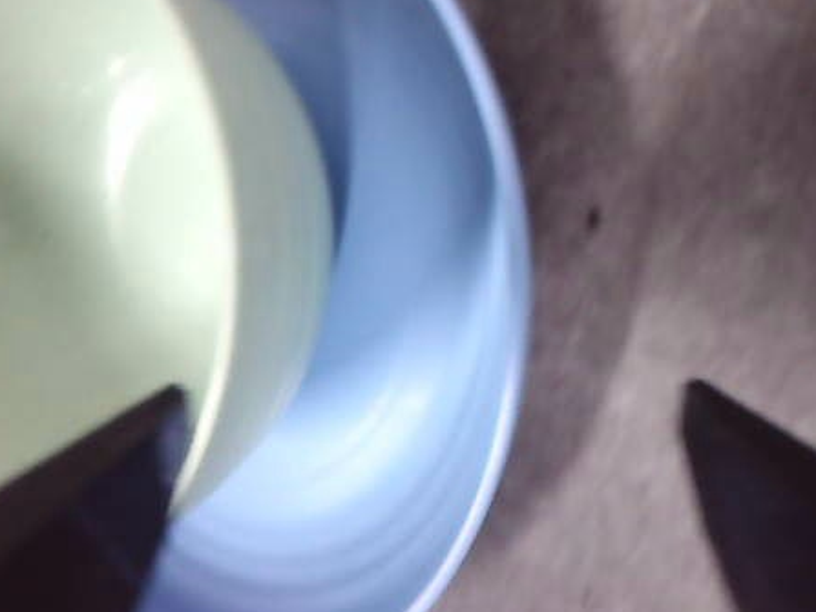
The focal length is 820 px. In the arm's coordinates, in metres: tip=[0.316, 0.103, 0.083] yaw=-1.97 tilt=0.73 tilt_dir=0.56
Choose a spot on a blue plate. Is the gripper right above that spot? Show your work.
Blue plate: at (322, 550)
Where the gripper would land: (595, 363)
Offset right in the image: about -0.068 m
Offset up in the image: about -0.052 m
Image right, in the arm's axes = (cos(yaw), sin(yaw)) = (cos(-1.97), sin(-1.97)) = (-0.389, -0.921)
Image up, in the arm's axes = (-sin(yaw), cos(yaw)) = (0.921, -0.389)
Move = offset right * image right + offset up * image up = -0.068 * (-0.389, -0.921) + (-0.052) * (0.921, -0.389) = (-0.021, 0.083) m
Target = tip + move = (0.316, 0.103) + (-0.021, 0.083) = (0.295, 0.186) m
Length of the move = sqrt((-0.021)^2 + 0.083^2) = 0.086 m
Lined up (within 0.02 m)? 0.086 >= 0.02, so no
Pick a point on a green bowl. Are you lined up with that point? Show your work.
Green bowl: at (95, 194)
Where the gripper would land: (595, 363)
Offset right in the image: about -0.145 m
Offset up in the image: about 0.035 m
Image right, in the arm's axes = (cos(yaw), sin(yaw)) = (cos(-1.97), sin(-1.97)) = (-0.389, -0.921)
Image up, in the arm's axes = (-sin(yaw), cos(yaw)) = (0.921, -0.389)
Move = offset right * image right + offset up * image up = -0.145 * (-0.389, -0.921) + 0.035 * (0.921, -0.389) = (0.089, 0.120) m
Target = tip + move = (0.316, 0.103) + (0.089, 0.120) = (0.405, 0.223) m
Length of the move = sqrt(0.089^2 + 0.120^2) = 0.149 m
Lined up (within 0.02 m)? 0.149 >= 0.02, so no
